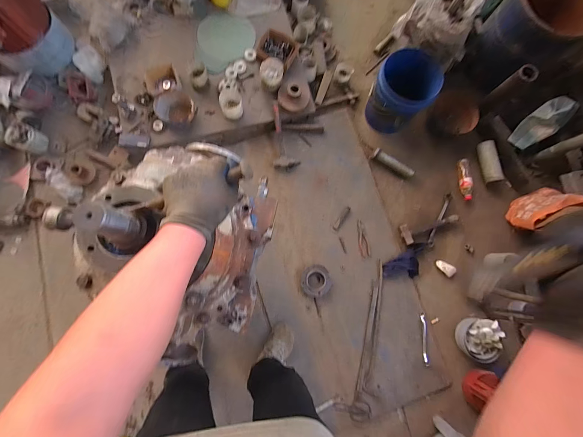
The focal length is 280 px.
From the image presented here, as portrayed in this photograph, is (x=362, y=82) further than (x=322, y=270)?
Yes

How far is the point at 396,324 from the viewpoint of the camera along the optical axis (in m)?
1.354

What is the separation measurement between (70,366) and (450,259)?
5.184 ft

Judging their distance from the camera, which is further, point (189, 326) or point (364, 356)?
point (364, 356)

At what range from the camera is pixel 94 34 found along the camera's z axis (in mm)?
1368

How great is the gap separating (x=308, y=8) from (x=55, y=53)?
1.312 meters

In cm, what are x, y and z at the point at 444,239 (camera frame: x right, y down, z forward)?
(81.4, 11.3, 146.7)

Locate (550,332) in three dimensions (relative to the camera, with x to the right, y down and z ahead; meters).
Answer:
(0.257, 0.114, 0.275)

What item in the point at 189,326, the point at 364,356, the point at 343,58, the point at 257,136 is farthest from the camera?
the point at 343,58

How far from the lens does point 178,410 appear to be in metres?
0.676

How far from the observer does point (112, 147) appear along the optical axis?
142.7 cm

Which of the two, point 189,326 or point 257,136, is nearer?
point 189,326

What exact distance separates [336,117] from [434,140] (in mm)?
525

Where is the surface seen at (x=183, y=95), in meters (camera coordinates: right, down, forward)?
(-0.513, -0.586, 1.318)

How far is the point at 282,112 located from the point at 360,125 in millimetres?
440

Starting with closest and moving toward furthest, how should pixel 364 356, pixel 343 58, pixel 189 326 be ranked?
1. pixel 189 326
2. pixel 364 356
3. pixel 343 58

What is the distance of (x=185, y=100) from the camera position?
1.321 metres

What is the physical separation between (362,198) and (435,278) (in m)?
0.558

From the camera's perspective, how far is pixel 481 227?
1.505m

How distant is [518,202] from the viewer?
4.866 feet

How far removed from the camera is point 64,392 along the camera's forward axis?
0.236 meters

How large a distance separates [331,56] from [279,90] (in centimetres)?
47.9

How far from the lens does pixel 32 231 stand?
129.5 cm
